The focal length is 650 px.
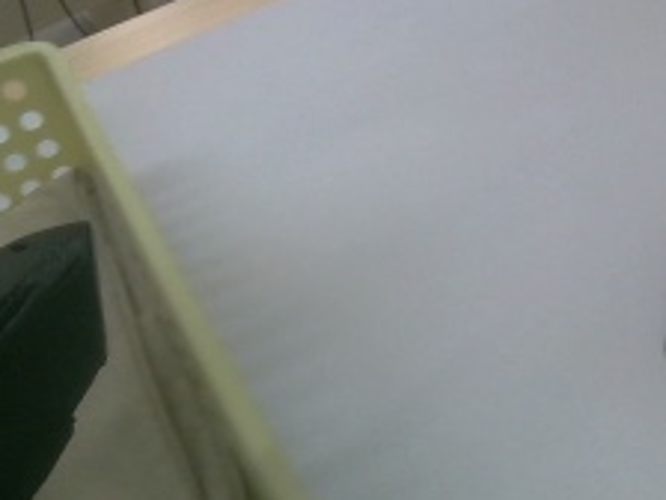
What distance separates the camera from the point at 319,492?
0.686 ft

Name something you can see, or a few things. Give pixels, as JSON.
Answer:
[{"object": "cloth", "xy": [126, 468]}]

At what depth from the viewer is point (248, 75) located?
1.227ft

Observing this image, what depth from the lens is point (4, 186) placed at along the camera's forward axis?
0.283 m

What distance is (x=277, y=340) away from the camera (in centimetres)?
25.0

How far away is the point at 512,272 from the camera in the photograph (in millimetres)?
256

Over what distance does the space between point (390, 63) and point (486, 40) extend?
57mm

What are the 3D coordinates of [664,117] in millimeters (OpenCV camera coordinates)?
(157, -63, 303)

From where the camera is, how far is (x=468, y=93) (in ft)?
1.097

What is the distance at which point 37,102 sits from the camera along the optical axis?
269 millimetres

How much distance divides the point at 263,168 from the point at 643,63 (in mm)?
205

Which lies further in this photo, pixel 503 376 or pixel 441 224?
pixel 441 224

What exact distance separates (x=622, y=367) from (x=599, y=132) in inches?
4.96

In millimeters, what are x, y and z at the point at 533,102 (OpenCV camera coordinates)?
(101, -74, 322)

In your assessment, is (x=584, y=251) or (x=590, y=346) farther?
(x=584, y=251)

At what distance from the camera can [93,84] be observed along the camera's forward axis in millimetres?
392

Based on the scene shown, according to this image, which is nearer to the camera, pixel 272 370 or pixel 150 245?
pixel 150 245

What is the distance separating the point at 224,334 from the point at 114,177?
86 millimetres
